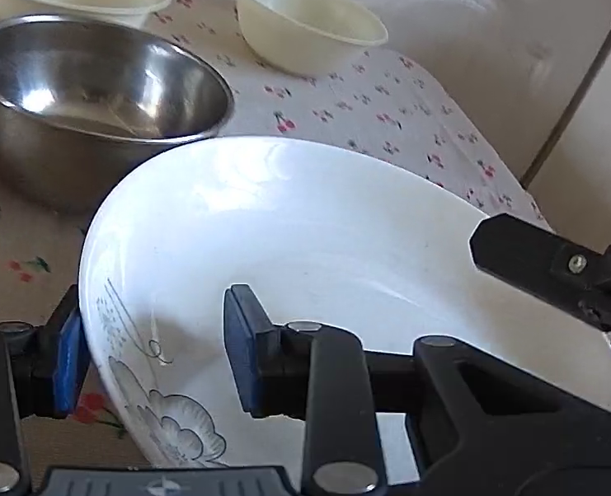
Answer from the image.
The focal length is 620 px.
What's the z-distance of the surface at [490, 54] from the camera?

The depth is 528 mm.

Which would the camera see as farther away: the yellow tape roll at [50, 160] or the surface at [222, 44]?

I don't see any yellow tape roll in this image.

What's the depth of the steel bowl at [101, 100] in this frame?

About 238 mm from the camera.

